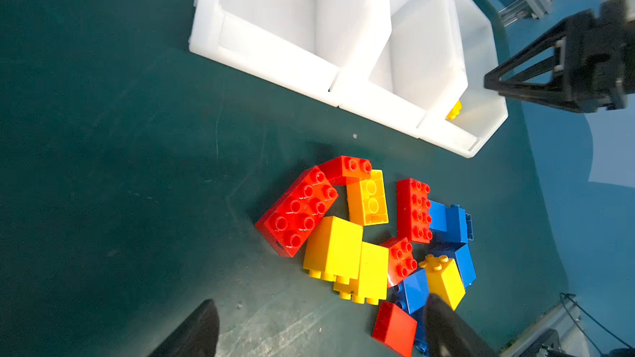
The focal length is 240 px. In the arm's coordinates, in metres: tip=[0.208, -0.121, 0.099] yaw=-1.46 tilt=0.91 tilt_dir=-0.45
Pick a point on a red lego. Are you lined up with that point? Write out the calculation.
Red lego: pixel (286, 223)
Going straight down, the gripper lands at: (242, 270)
Gap right in the image ≈ 0.020 m
Gap up in the image ≈ 0.028 m
Image right, in the arm's axes = (cos(yaw), sin(yaw)) = (cos(-1.46), sin(-1.46)) = (0.111, -0.994)
Image up, in the arm's axes = (-sin(yaw), cos(yaw)) = (0.994, 0.111)
Move = gap right × image right + gap up × image up = 0.020 × (0.111, -0.994) + 0.028 × (0.994, 0.111) = (0.030, -0.017) m
New position = tip + move = (0.208, -0.121) + (0.030, -0.017) = (0.238, -0.138) m
Distance to move = √(0.030² + (-0.017)²) = 0.034 m
Lined up (within 0.02 m)? 0.034 ≥ 0.02, so no
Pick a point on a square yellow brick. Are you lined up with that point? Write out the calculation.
Square yellow brick: pixel (332, 251)
Going straight down, the gripper lands at: (242, 270)
Gap right in the image ≈ 0.054 m
Gap up in the image ≈ 0.010 m
Image right, in the arm's axes = (cos(yaw), sin(yaw)) = (cos(-1.46), sin(-1.46)) = (0.111, -0.994)
Image up, in the arm's axes = (-sin(yaw), cos(yaw)) = (0.994, 0.111)
Move = gap right × image right + gap up × image up = 0.054 × (0.111, -0.994) + 0.010 × (0.994, 0.111) = (0.016, -0.053) m
New position = tip + move = (0.208, -0.121) + (0.016, -0.053) = (0.224, -0.174) m
Distance to move = √(0.016² + (-0.053)²) = 0.055 m
Lined up (within 0.02 m)? 0.055 ≥ 0.02, so no
